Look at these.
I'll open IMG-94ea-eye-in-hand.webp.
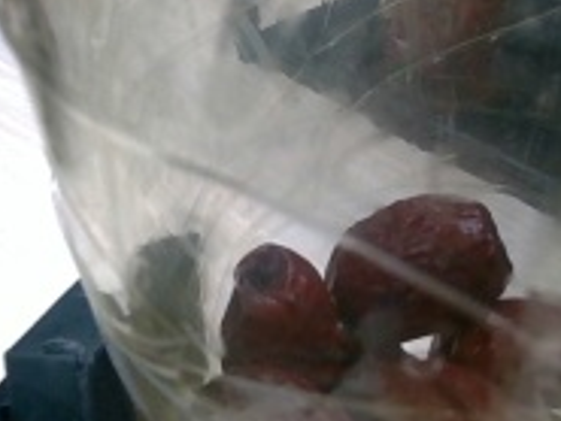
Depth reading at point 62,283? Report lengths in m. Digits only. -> 0.231
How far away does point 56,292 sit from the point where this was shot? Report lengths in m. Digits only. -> 0.228
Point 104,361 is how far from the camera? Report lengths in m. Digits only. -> 0.074
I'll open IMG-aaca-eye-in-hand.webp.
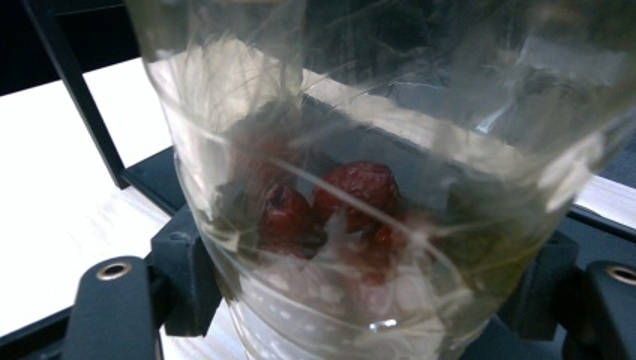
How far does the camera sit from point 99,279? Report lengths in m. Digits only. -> 0.061
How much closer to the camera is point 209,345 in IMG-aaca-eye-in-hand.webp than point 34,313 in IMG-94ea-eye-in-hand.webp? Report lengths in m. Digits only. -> 0.046
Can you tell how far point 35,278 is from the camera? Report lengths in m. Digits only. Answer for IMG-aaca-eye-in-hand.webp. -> 0.199
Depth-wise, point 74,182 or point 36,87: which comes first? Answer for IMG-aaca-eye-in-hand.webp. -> point 74,182
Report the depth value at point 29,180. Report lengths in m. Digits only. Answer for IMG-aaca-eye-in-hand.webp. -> 0.263
